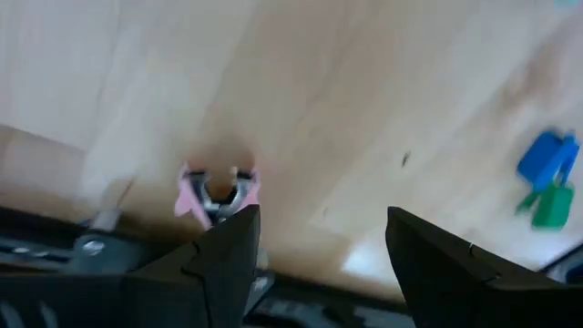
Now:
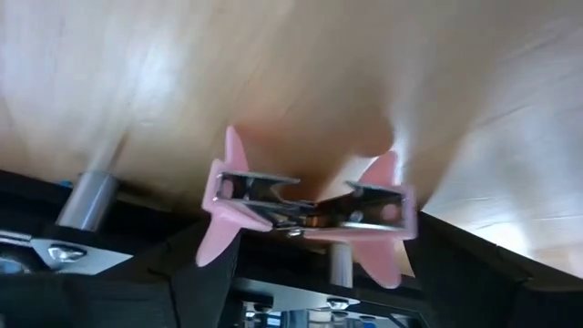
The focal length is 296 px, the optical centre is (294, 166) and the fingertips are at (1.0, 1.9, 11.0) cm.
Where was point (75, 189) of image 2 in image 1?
[95, 221]
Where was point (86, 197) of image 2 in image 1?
[105, 222]
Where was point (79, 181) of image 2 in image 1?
[97, 216]
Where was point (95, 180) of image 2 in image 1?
[109, 213]
